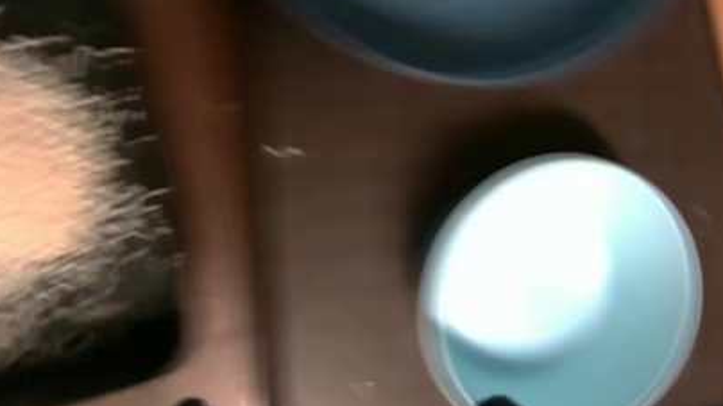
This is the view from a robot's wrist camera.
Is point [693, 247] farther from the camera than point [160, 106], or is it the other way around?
point [693, 247]
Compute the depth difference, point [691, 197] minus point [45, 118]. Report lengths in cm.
7.0
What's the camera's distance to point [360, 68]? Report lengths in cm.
26.5
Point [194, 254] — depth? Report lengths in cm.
25.5
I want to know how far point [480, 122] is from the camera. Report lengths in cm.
27.9
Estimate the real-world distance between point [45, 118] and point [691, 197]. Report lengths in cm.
31.2
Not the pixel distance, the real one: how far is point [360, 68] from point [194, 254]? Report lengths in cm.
11.2
